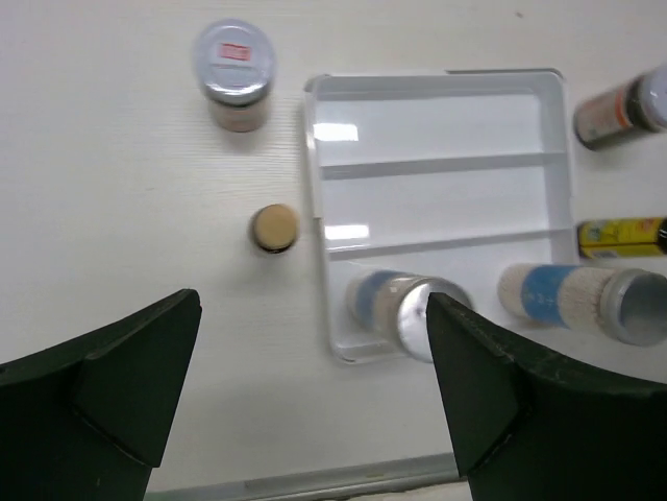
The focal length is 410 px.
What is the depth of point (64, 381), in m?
0.075
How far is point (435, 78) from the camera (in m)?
0.396
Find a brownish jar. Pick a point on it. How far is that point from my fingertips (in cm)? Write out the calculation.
Where the fingertips would meet: at (310, 300), depth ≈ 14.9 cm
Brownish jar: at (238, 73), depth ≈ 31.1 cm
Forward = object depth - fingertip depth = 31.1 - 14.9 = 16.2 cm
Right of the fingertips ≈ -6.1 cm
Down from the fingertips ≈ -15.5 cm
Straight-line distance = √(forward² + right² + down²) = √(16.2² + (-6.1)² + (-15.5)²) = 23.2 cm
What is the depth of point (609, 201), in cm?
47.0
